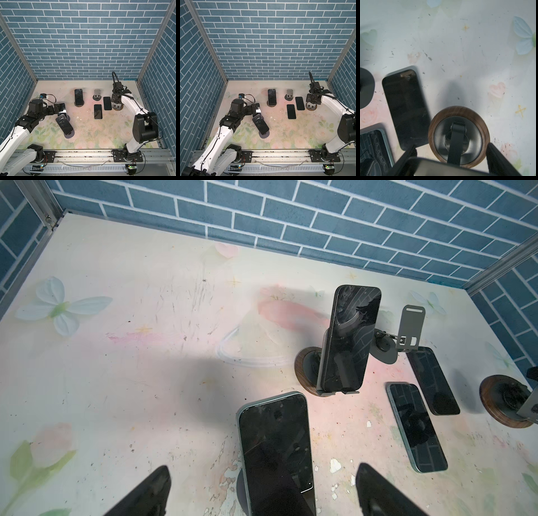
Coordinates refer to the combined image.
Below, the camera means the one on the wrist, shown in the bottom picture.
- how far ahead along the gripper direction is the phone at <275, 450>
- about 6.2 cm
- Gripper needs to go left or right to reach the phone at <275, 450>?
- right
